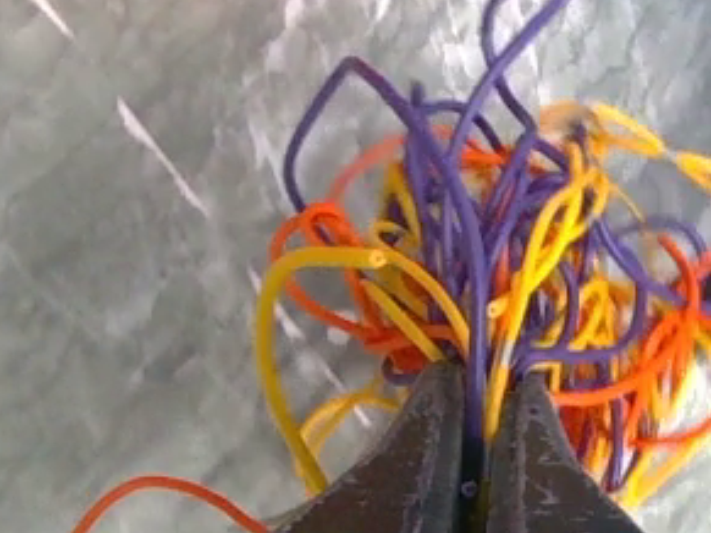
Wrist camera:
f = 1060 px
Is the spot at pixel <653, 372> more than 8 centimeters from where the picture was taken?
yes
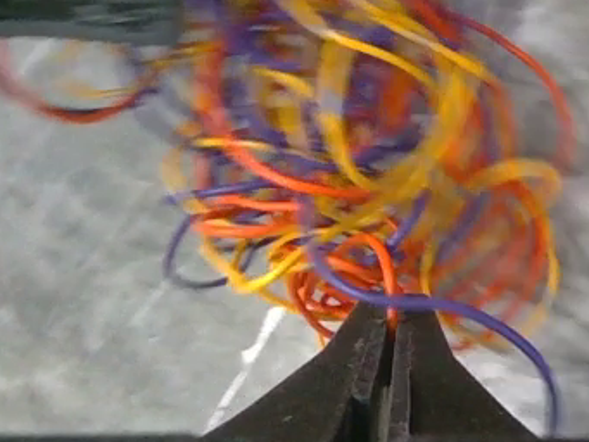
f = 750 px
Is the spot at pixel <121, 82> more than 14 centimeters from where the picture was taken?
yes
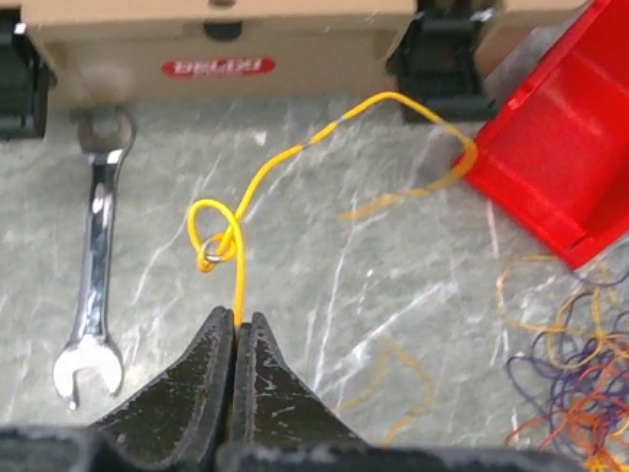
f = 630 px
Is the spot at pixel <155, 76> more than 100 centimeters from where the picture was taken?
no
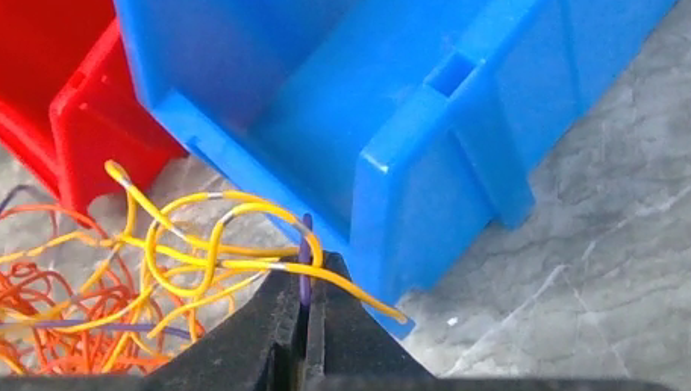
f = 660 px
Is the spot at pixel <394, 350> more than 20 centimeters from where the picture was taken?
no
